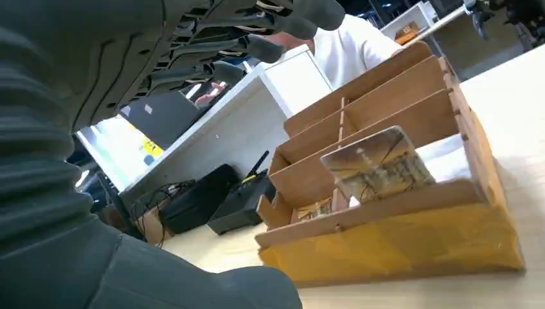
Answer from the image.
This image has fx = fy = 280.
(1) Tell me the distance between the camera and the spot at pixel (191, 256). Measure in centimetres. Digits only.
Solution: 62.2
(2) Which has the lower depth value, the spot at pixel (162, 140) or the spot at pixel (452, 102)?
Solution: spot at pixel (452, 102)
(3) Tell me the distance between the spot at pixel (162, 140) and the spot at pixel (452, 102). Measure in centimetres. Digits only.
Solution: 74.6
